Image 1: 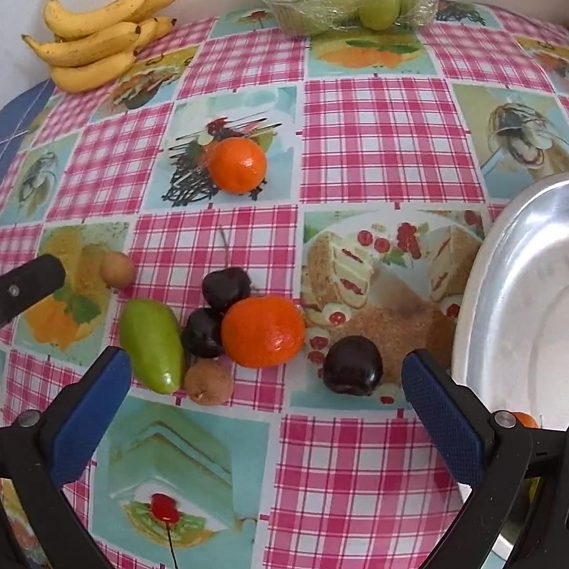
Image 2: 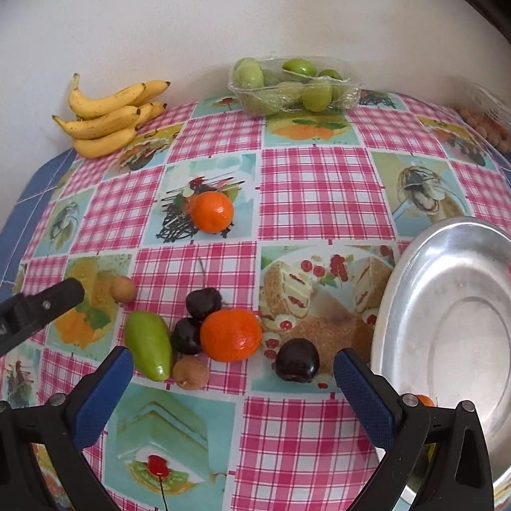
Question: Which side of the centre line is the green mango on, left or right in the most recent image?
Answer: left

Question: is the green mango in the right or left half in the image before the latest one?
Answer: left

